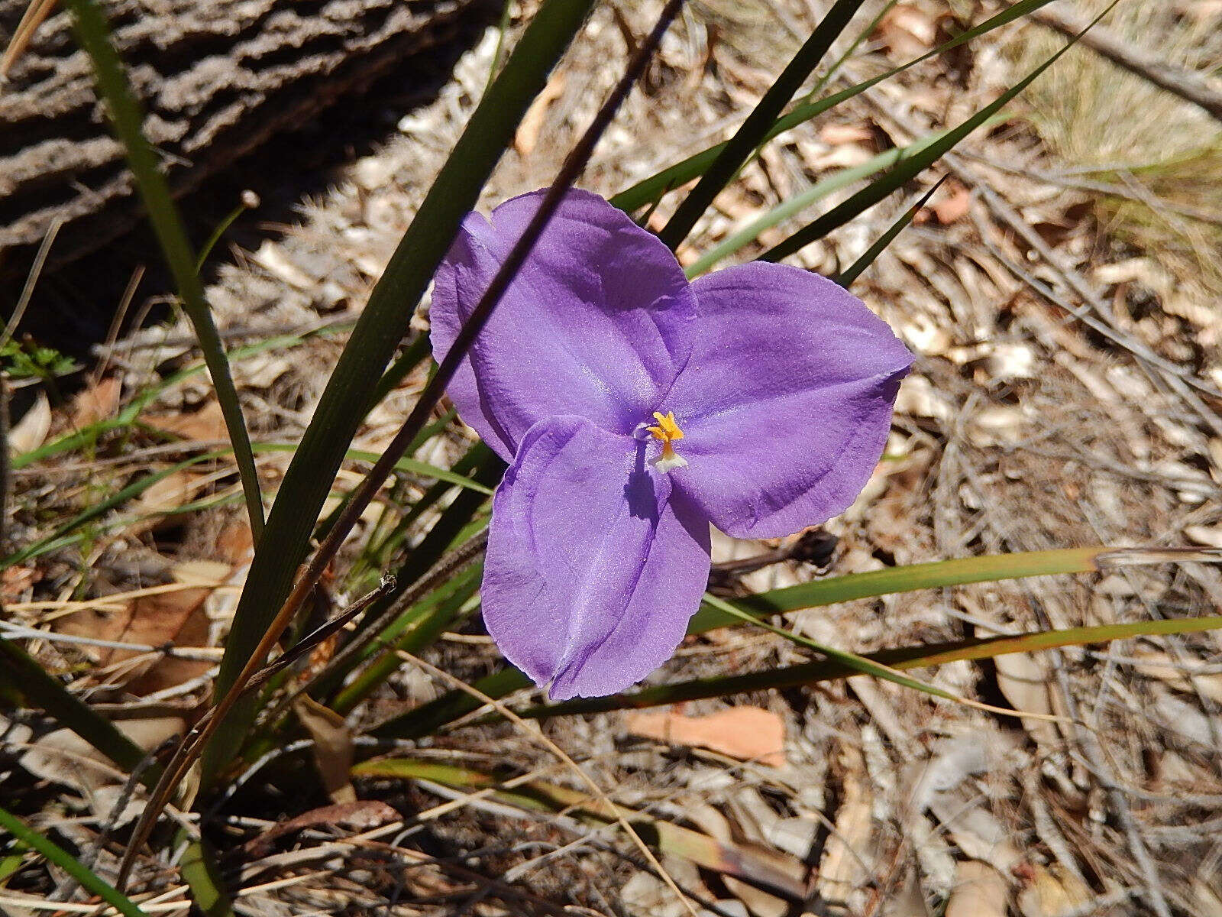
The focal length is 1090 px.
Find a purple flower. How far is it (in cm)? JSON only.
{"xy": [648, 426], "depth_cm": 12.5}
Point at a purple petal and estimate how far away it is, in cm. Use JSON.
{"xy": [590, 560], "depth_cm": 11.8}
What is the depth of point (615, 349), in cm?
12.5
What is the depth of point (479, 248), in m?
0.12
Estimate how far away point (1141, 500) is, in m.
0.24
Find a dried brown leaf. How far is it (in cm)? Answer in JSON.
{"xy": [718, 731], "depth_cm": 19.3}
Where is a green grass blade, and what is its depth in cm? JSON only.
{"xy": [826, 597], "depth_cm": 13.5}
